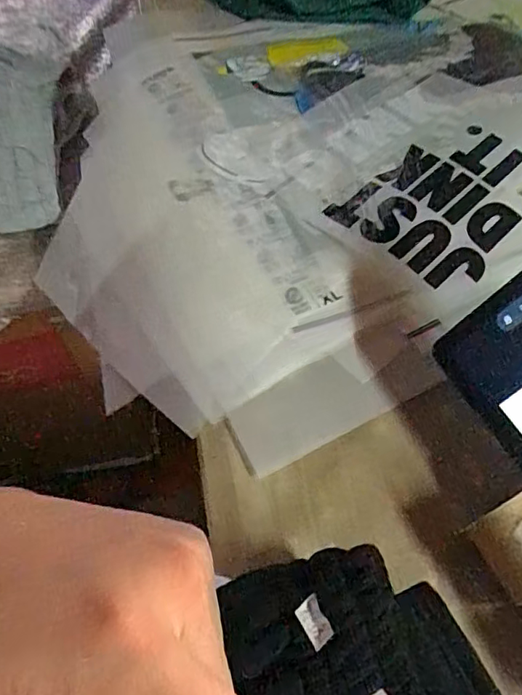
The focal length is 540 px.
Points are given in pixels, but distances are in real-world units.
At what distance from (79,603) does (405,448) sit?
225 mm

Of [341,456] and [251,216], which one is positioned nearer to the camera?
[341,456]

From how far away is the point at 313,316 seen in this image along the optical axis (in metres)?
0.378

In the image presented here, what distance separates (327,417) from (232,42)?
0.482 meters

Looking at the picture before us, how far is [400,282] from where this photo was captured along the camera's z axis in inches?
15.17

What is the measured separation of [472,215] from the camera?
1.345 ft

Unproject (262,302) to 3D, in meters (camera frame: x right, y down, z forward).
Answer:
(0.002, -0.032, 0.384)

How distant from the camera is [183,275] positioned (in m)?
0.413

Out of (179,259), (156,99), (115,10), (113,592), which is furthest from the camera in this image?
(115,10)

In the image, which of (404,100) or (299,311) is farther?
(404,100)

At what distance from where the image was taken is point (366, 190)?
43.1 centimetres

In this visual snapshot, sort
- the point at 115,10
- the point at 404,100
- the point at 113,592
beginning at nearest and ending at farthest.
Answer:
the point at 113,592 → the point at 404,100 → the point at 115,10

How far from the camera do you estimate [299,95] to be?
51.5 centimetres

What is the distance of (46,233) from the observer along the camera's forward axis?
55.8 centimetres

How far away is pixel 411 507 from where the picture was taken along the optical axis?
1.024ft

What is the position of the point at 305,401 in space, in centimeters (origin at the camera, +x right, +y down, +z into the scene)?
(2.9, 3.4, 34.5)

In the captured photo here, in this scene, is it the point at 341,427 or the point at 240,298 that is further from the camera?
the point at 240,298

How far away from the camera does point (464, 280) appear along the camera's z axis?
384 millimetres

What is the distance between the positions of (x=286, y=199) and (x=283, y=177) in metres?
0.028

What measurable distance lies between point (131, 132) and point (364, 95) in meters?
0.233

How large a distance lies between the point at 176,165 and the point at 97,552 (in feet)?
1.249

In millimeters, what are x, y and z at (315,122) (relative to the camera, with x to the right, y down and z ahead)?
(51, -208, 489)
